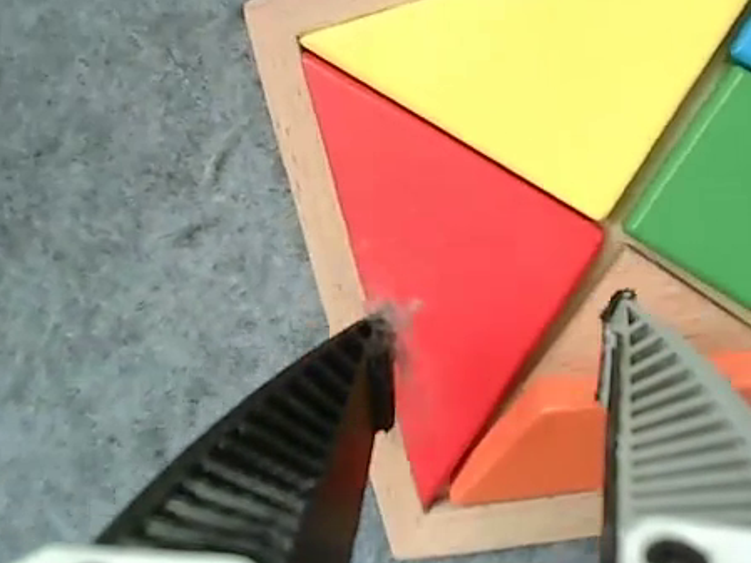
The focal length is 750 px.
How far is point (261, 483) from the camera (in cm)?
9.0
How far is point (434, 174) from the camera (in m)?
0.145
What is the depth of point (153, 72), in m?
0.164
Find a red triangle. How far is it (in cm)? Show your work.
Position in the image: (454, 239)
Opposite edges: (361, 281), (589, 220)
Span in pixels = sqrt((589 - 361)^2 + (281 - 220)^2) = 236 px
Real span: about 4.7 cm
Distance = focal length * real span / span in pixels = 750 * 4.7 / 236 = 14.9 cm
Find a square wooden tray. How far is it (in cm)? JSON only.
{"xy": [278, 89], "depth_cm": 15.0}
